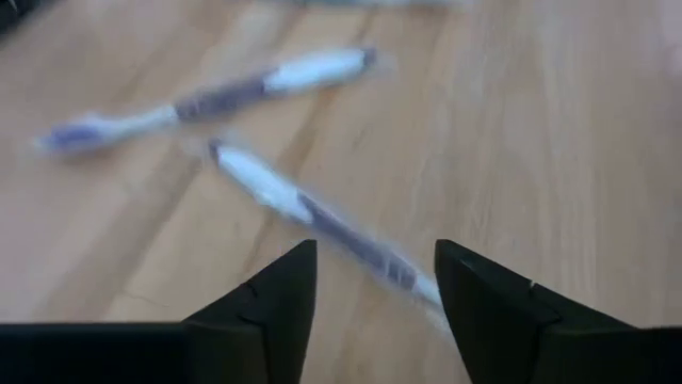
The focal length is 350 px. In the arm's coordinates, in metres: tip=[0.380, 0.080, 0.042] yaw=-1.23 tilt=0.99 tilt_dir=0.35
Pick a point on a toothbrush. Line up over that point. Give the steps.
Toothbrush: at (325, 68)
Where the gripper would land: (369, 296)
Offset right in the picture ≈ -0.022 m
Offset up in the picture ≈ 0.142 m
Picture right, in the arm's axes = (cos(yaw), sin(yaw)) = (cos(-1.23), sin(-1.23)) = (0.334, -0.942)
Picture up, in the arm's axes = (-sin(yaw), cos(yaw)) = (0.942, 0.334)
Move = offset right · picture right + offset up · picture up = -0.022 · (0.334, -0.942) + 0.142 · (0.942, 0.334) = (0.126, 0.068) m
New position = tip + move = (0.380, 0.080) + (0.126, 0.068) = (0.506, 0.148) m
Distance to move = √(0.126² + 0.068²) = 0.143 m
Already lined up (within 0.02 m)? 0.143 ≥ 0.02, so no
